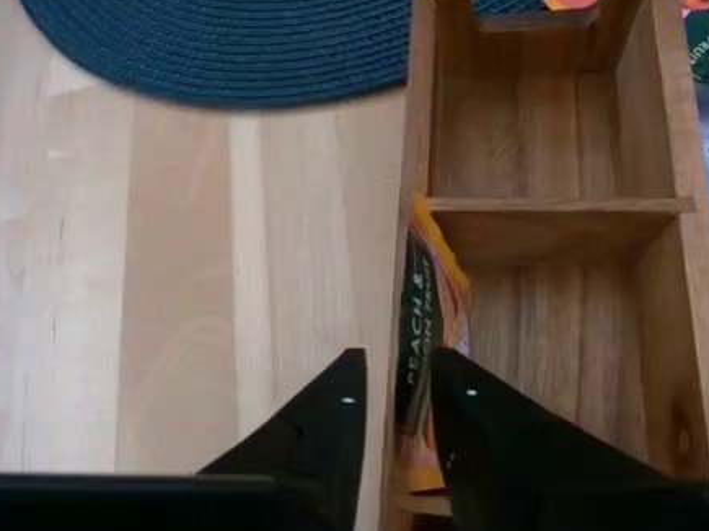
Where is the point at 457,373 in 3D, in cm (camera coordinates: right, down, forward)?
(1.7, 1.8, 8.9)

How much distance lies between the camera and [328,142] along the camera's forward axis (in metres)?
0.219

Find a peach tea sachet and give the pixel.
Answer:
[422, 362]

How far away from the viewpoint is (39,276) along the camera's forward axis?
22.2 centimetres

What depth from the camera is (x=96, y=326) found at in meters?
0.208

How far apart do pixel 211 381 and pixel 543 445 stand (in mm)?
149

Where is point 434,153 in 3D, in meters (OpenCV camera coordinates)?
(0.026, -0.036, 0.173)

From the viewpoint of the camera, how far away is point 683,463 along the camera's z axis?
0.413ft

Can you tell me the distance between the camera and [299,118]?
0.226 meters

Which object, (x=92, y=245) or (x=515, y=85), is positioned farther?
(x=92, y=245)

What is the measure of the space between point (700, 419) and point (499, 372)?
0.058 metres

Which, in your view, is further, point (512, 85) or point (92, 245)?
point (92, 245)

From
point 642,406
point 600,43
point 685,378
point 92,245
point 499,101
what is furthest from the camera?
point 92,245

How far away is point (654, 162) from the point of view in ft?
0.497

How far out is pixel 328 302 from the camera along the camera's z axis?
194mm

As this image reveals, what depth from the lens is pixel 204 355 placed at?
19.5 centimetres

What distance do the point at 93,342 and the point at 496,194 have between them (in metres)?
0.164

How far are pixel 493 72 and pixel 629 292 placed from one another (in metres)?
0.092
